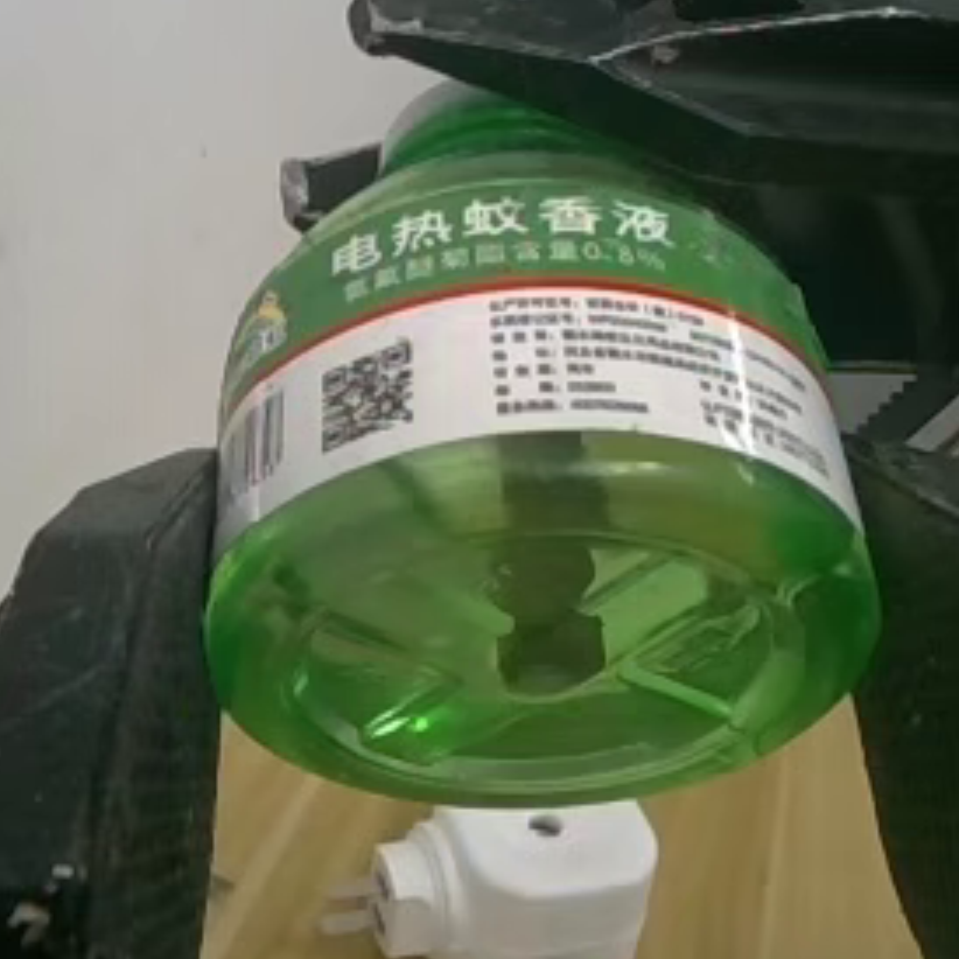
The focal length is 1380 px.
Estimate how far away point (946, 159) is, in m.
0.098
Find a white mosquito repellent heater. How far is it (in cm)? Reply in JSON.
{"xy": [509, 901], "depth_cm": 35.0}
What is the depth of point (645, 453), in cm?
7.4
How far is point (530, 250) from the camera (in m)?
0.083
